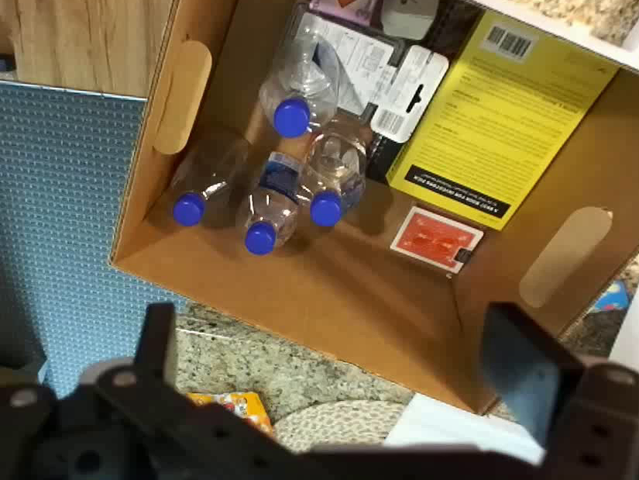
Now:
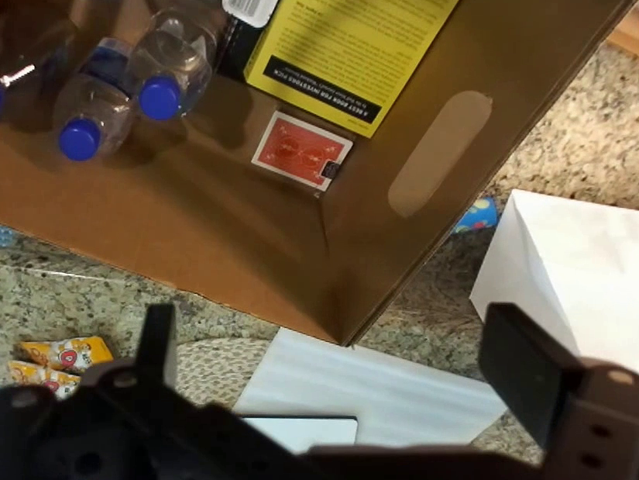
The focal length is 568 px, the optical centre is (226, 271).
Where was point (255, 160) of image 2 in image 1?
[394, 246]
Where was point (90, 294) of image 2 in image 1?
[249, 356]
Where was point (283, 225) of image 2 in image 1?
[420, 304]
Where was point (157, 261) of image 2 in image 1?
[320, 336]
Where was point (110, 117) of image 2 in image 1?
[282, 219]
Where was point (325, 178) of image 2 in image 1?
[457, 262]
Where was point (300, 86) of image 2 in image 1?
[436, 188]
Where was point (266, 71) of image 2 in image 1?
[407, 177]
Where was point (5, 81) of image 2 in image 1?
[205, 195]
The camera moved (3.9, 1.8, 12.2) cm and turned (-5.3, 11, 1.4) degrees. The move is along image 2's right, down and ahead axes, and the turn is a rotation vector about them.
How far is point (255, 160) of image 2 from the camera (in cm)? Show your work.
In image 1: (394, 246)
Lens distortion: small
With the camera's turn undone = (394, 246) rotated by (5.3, -11, -1.4) degrees = (280, 192)
Shift in y = 192 − 160 = 32 px
Pixels from centre = 192 − 271 = -79 px
Depth = (focal length × move down − pixels from centre × move ahead) ÷ shift = (568 × 1.8 − (-79) × 12.2) ÷ 32 = (1022.4 − (-963.8)) ÷ 32 = 1986.2 ÷ 32 = 62.1 cm
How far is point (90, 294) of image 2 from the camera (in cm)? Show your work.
In image 1: (249, 356)
Lens distortion: small
With the camera's turn undone = (249, 356) rotated by (5.3, -11, -1.4) degrees = (141, 304)
Shift in x = 141 − 90 = 51 px
Pixels from centre = 141 − 226 = -85 px
Depth = (focal length × move right − pixels from centre × move ahead) ÷ shift = (568 × 3.9 − (-85) × 12.2) ÷ 51 = (2215.2 − (-1037)) ÷ 51 = 3252.2 ÷ 51 = 63.8 cm
